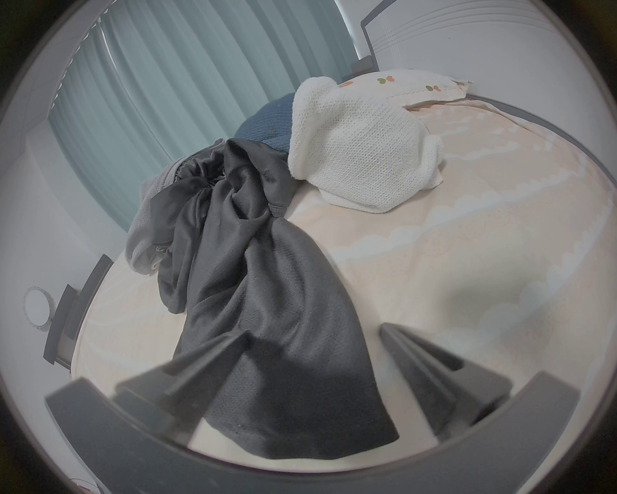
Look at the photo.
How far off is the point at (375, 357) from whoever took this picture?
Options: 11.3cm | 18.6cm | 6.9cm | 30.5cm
6.9cm
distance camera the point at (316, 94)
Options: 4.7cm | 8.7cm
8.7cm
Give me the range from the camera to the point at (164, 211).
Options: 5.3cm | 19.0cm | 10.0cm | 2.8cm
19.0cm
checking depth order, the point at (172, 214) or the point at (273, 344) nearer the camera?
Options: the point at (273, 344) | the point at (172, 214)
the point at (273, 344)
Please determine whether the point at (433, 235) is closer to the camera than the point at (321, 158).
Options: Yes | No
Yes
